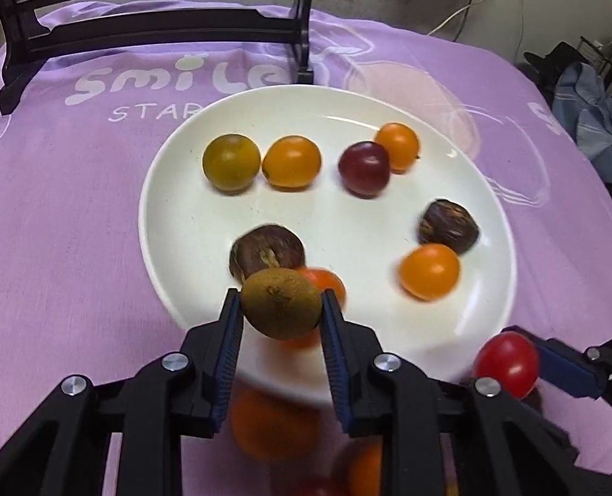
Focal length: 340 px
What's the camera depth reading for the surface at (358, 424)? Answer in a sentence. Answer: That's 6.9 centimetres.
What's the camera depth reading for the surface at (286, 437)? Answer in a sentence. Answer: That's 13.1 centimetres.
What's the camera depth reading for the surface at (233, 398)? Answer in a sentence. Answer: That's 16.4 centimetres.
